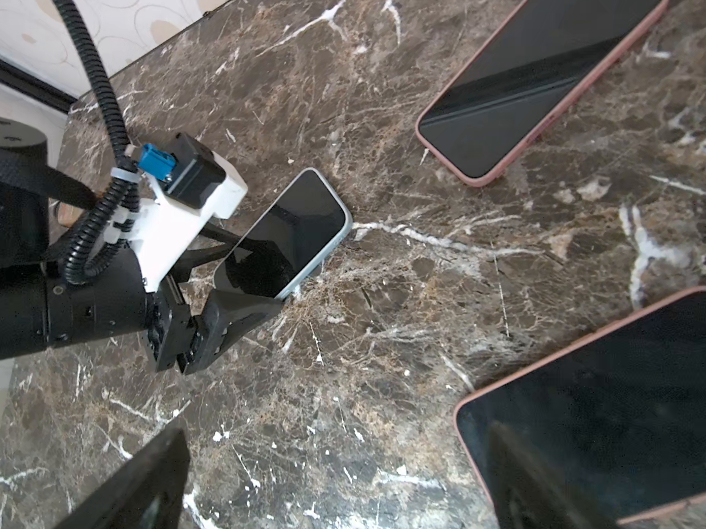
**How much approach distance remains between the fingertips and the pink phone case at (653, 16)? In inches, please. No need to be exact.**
Still 7 inches.

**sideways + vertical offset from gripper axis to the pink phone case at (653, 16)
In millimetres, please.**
Move 187 millimetres right and 112 millimetres up.

